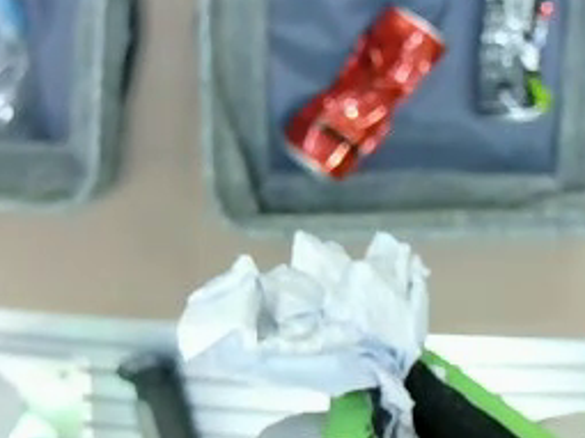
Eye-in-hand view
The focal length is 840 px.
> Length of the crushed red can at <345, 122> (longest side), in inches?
5.0 inches
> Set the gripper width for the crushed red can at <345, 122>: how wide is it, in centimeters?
4.5 centimeters
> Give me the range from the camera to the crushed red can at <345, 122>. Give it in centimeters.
56.1 centimeters
